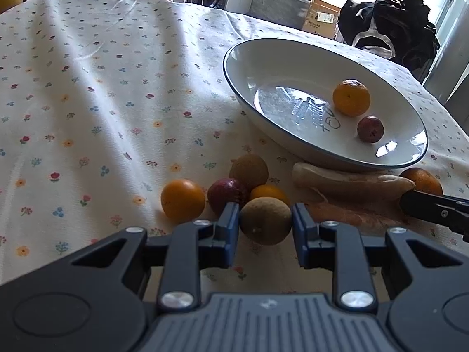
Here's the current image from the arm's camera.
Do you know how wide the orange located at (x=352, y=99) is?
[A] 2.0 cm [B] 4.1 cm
[B]
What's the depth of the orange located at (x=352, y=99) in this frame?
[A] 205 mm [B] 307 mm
[B]
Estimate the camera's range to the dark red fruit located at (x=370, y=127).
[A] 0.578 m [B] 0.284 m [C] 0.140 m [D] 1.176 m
[B]
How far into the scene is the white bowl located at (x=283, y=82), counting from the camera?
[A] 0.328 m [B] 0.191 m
[A]
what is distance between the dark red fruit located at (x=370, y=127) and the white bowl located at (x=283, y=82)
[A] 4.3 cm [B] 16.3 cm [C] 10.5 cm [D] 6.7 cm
[C]
